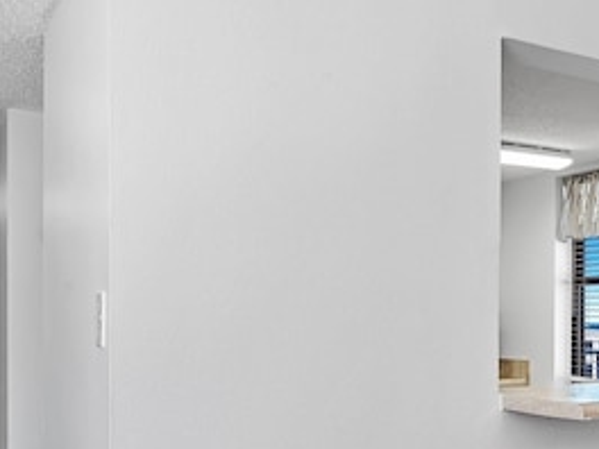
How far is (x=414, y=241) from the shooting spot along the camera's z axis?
2046 mm

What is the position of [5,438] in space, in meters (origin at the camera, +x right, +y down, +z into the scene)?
(-1.26, 0.93, 3.46)

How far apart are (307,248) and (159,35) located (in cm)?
58

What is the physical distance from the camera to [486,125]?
2.18 m

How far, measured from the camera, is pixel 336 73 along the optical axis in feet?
6.51

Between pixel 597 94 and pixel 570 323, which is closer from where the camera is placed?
pixel 597 94

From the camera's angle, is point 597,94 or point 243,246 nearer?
point 243,246

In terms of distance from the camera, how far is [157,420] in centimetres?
172

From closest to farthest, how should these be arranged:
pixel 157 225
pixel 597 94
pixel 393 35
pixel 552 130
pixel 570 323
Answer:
pixel 157 225 → pixel 393 35 → pixel 597 94 → pixel 552 130 → pixel 570 323

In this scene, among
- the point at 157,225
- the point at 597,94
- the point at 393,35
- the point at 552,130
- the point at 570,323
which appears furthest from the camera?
the point at 570,323

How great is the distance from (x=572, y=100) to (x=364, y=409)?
2.31m

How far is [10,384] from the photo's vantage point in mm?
3412

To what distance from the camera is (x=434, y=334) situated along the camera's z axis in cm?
205

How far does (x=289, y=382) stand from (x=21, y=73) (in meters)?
1.84

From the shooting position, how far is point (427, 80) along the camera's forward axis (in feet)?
6.90

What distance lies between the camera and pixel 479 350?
2.11m

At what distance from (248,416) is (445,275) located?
25.5 inches

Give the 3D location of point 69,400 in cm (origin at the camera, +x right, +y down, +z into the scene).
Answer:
(-61, 47, 216)

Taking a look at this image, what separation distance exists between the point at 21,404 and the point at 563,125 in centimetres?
300

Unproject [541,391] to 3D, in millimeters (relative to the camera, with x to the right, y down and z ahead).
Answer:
(706, 487, 2271)

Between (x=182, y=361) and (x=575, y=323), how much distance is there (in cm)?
446

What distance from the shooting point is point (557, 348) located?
559 cm
